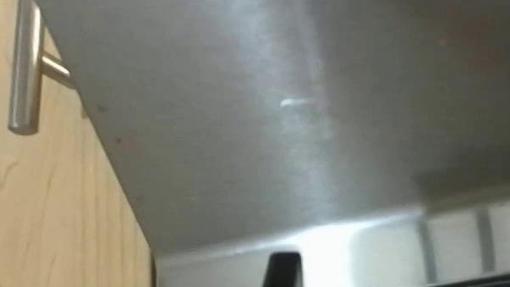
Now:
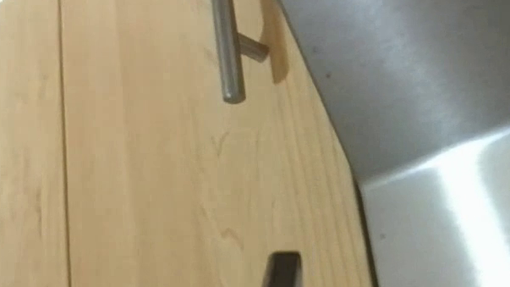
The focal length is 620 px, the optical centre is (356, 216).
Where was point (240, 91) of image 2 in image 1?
[32, 123]
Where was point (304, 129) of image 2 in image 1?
[106, 179]
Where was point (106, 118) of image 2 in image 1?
out of view
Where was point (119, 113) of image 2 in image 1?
out of view
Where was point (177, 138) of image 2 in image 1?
out of view
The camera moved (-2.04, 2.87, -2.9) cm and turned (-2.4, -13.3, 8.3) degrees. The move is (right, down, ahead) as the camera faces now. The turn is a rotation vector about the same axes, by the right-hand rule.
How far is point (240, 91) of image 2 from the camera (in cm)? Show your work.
In image 1: (32, 123)
Lens distortion: small
Without the rotation = (32, 123) rotated by (2.4, 13.3, -8.3) degrees = (186, 140)
Shift in x = 186 - 240 = -54 px
Pixels from centre = 186 - 356 = -170 px
Depth = (focal length × move right - pixels from centre × move ahead) / shift = (620 × (-2.04) - (-170) × (-2.9)) / (-54) = (-1264.8 - 493) / (-54) = -1757.8 / (-54) = 32.6 cm
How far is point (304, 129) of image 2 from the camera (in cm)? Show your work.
In image 1: (106, 179)
Lens distortion: small
Without the rotation = (106, 179) rotated by (2.4, 13.3, -8.3) degrees = (256, 180)
Shift in y = 180 - 129 = 51 px
Pixels from centre = 180 - 216 = -36 px
Depth = (focal length × move down - pixels from centre × move ahead) / shift = (620 × 2.87 - (-36) × (-2.9)) / 51 = (1779.4 - 104.4) / 51 = 1675 / 51 = 32.8 cm
